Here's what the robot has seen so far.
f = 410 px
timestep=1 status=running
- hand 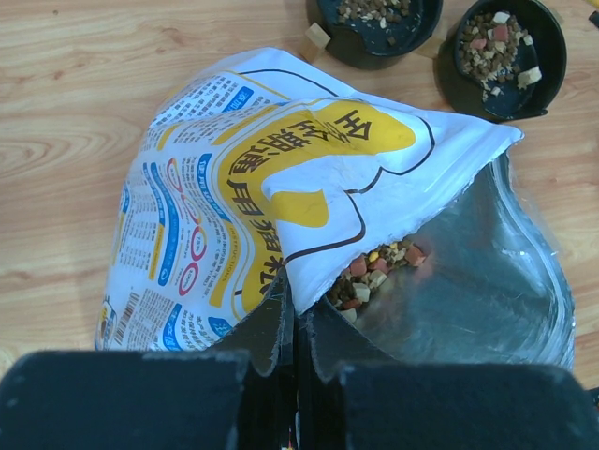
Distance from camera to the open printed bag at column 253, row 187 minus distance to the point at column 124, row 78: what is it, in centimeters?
-24.3
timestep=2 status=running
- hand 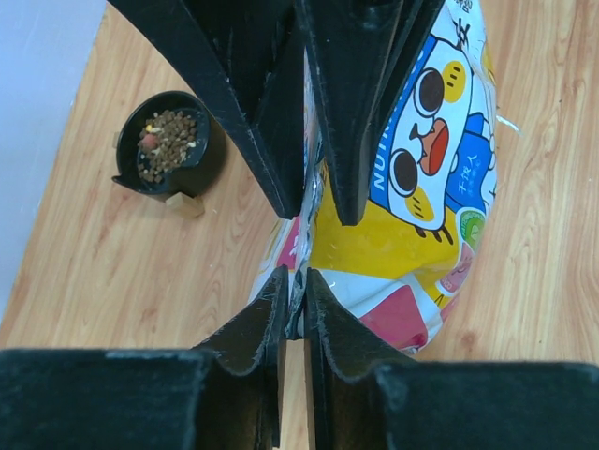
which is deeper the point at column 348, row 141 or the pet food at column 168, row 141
pet food at column 168, row 141
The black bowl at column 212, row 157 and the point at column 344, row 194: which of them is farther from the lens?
black bowl at column 212, row 157
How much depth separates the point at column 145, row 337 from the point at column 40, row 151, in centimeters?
10.2
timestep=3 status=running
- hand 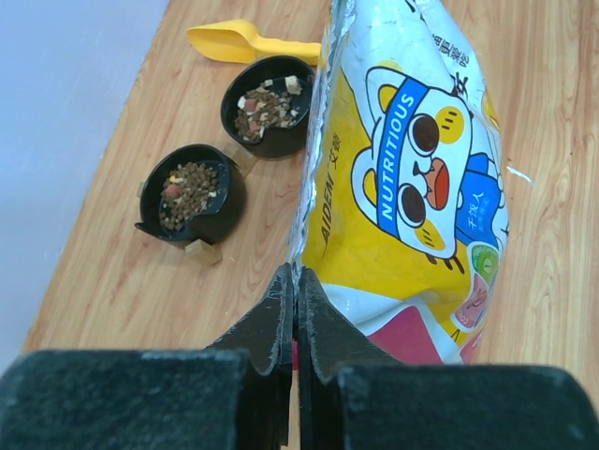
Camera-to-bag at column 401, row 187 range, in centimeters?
22.1
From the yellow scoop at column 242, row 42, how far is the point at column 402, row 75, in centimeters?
39.2
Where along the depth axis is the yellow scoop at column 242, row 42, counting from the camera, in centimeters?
55.8
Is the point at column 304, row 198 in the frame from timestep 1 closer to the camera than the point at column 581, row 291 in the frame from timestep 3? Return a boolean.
True
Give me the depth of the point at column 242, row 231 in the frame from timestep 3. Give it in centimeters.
49.7
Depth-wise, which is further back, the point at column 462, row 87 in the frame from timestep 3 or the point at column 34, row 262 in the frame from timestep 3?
point at column 34, row 262 in the frame from timestep 3
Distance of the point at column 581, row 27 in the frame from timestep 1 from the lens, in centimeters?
47.7
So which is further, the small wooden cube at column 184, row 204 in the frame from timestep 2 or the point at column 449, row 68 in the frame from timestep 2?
small wooden cube at column 184, row 204 in the frame from timestep 2
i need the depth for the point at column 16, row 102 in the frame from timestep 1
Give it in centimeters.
37.3
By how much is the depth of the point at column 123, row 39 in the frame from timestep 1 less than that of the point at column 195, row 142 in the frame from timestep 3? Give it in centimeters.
19.3
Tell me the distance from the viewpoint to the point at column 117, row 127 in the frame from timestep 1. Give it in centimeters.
38.9
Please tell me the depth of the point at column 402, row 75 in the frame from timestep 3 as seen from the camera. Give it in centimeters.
23.1
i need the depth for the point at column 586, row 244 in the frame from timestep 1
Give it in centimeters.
48.4
